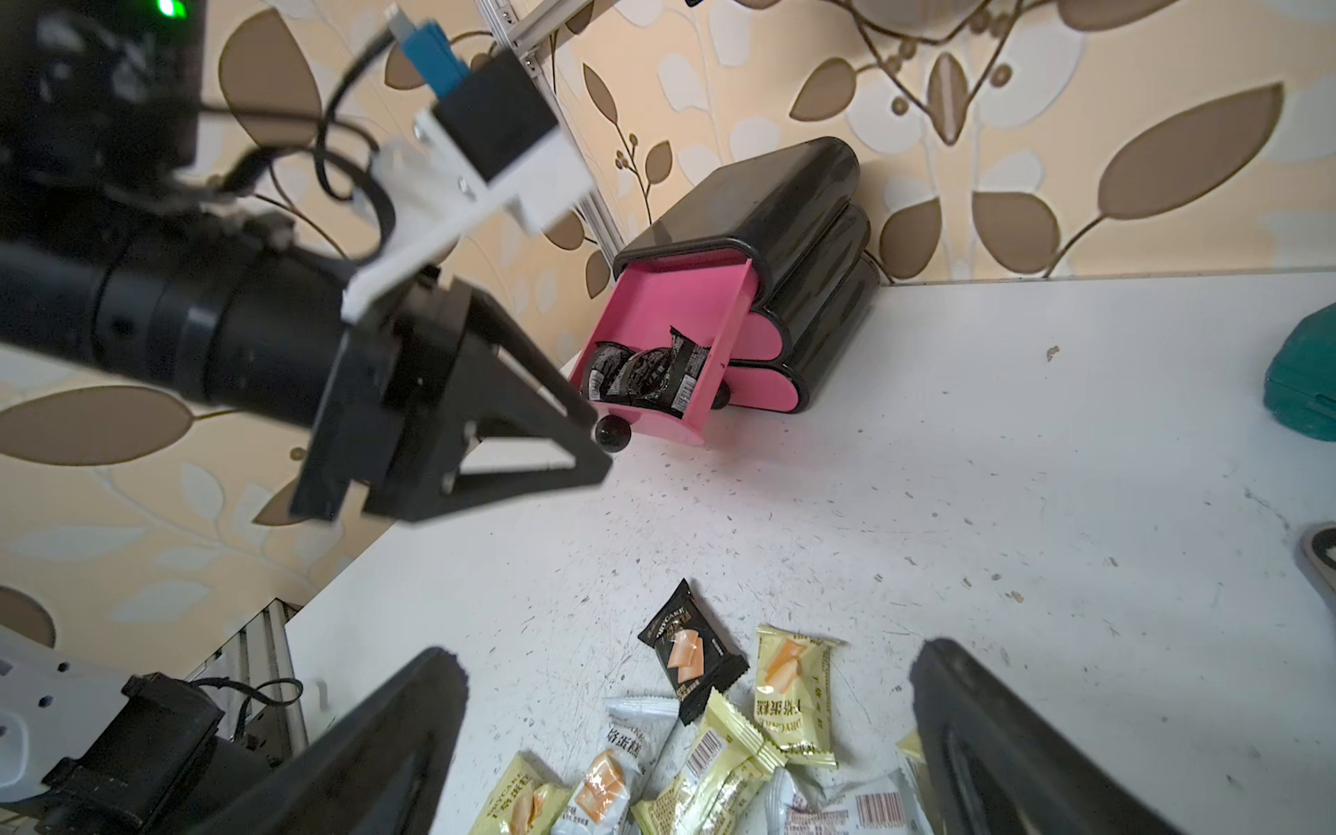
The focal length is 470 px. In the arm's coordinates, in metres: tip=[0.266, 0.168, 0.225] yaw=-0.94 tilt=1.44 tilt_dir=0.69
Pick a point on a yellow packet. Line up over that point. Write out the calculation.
Yellow packet: at (790, 711)
Going straight down, the gripper lands: below the picture
Error right in the picture ≈ -0.019 m
Error up in the picture ≈ 0.079 m
Picture right, in the arm's axes = (cos(yaw), sin(yaw)) = (cos(-0.94), sin(-0.94)) = (0.590, -0.808)
Picture up, in the arm's axes = (-sin(yaw), cos(yaw)) = (0.808, 0.590)
Move = error right · picture right + error up · picture up = -0.019 · (0.590, -0.808) + 0.079 · (0.808, 0.590) = (0.053, 0.062) m
Target = tip + move = (0.266, 0.168) + (0.053, 0.062) = (0.319, 0.230) m
Length of the move = √(0.053² + 0.062²) = 0.082 m
Lined up before moving (within 0.02 m)? 0.082 ≥ 0.02, so no
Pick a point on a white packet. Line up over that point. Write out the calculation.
White packet: at (870, 807)
Going straight down, the gripper lands: below the picture
Error right in the picture ≈ 0.011 m
Error up in the picture ≈ 0.035 m
Picture right, in the arm's axes = (cos(yaw), sin(yaw)) = (cos(-0.94), sin(-0.94)) = (0.590, -0.808)
Picture up, in the arm's axes = (-sin(yaw), cos(yaw)) = (0.808, 0.590)
Move = error right · picture right + error up · picture up = 0.011 · (0.590, -0.808) + 0.035 · (0.808, 0.590) = (0.035, 0.012) m
Target = tip + move = (0.266, 0.168) + (0.035, 0.012) = (0.301, 0.180) m
Length of the move = √(0.035² + 0.012²) = 0.037 m
Lined up before moving (within 0.02 m)? 0.037 ≥ 0.02, so no
